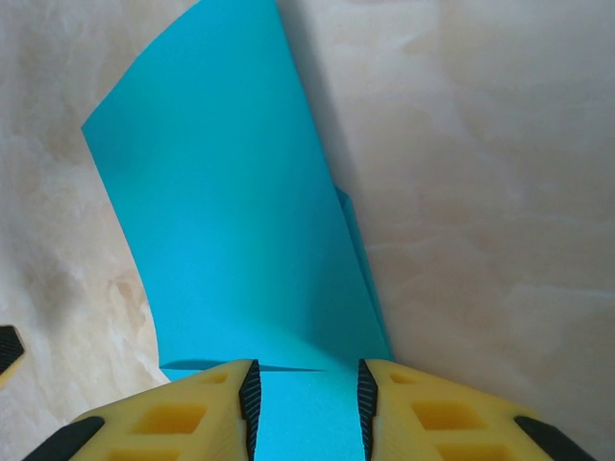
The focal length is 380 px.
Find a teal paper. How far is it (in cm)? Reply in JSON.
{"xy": [204, 144], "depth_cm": 11.2}
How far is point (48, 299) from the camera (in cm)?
20.0
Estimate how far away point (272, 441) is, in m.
0.117
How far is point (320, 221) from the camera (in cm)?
9.5
